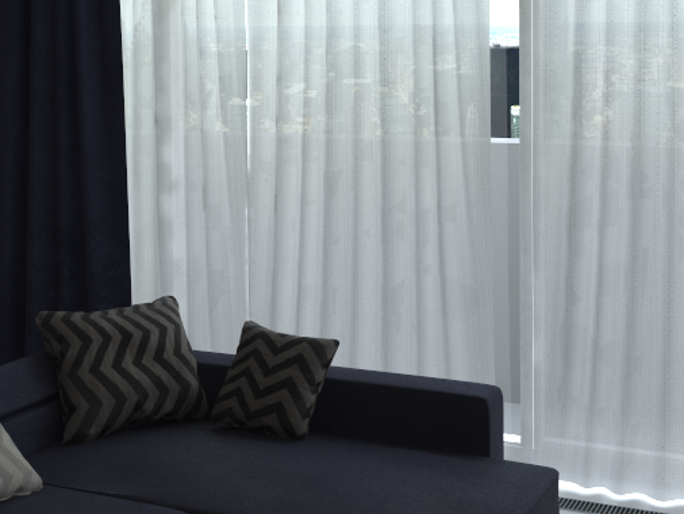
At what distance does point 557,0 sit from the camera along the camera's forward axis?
14.7ft

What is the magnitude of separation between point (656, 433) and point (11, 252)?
9.97 feet

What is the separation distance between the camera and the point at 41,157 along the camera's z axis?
5.57 meters

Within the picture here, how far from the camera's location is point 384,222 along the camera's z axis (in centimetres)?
494

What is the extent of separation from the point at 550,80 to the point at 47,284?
8.55 ft

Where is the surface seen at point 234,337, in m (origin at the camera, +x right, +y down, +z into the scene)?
(-0.48, 0.35, 5.40)

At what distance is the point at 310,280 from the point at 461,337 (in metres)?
0.71

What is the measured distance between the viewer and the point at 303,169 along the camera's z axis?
509 cm

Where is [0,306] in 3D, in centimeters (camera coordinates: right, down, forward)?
(-163, 23, 576)

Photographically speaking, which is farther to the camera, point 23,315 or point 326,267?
point 23,315

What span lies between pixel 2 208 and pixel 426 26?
2.26 m

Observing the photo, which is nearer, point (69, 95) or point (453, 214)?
point (453, 214)

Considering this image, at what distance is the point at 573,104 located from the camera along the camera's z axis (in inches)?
176

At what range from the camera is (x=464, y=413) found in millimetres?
4270

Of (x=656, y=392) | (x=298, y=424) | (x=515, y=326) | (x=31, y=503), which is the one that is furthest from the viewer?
(x=515, y=326)

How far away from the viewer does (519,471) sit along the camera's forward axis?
4.09 metres

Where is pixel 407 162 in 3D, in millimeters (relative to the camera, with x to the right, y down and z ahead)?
(272, -389, 4946)

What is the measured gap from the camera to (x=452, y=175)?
4.85 meters

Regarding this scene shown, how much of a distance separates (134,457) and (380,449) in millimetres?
839

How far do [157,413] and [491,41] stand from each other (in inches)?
76.8

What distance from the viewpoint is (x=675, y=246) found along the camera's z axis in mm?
4455

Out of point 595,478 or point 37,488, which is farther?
point 595,478

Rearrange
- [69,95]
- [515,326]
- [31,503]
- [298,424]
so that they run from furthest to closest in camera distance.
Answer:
[69,95]
[515,326]
[298,424]
[31,503]
